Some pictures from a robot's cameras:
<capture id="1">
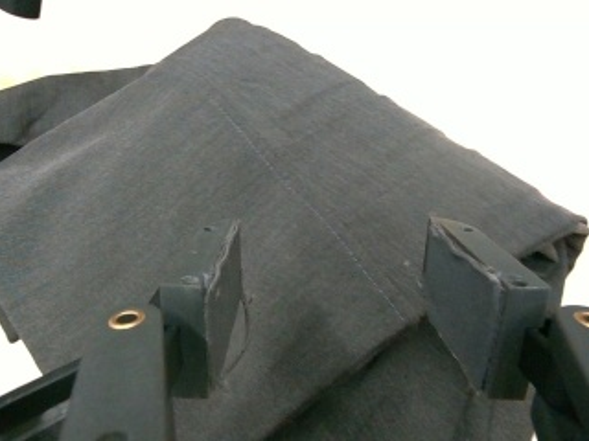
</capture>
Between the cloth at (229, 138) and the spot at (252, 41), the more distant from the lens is the spot at (252, 41).
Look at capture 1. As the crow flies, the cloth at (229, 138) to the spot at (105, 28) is 23.9 centimeters.
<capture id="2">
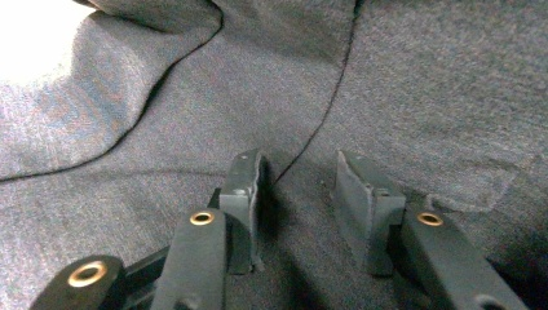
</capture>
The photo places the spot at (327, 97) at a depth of 12.3 centimeters.
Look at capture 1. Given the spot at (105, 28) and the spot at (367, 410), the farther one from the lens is the spot at (105, 28).
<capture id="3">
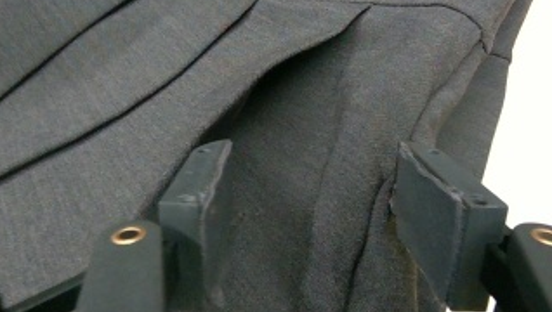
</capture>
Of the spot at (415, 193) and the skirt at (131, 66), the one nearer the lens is the spot at (415, 193).
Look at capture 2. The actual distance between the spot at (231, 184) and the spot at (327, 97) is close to 6.5 centimeters.
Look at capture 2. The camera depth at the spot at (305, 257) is 9.5 centimeters.
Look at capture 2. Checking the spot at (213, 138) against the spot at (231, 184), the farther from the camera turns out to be the spot at (213, 138).
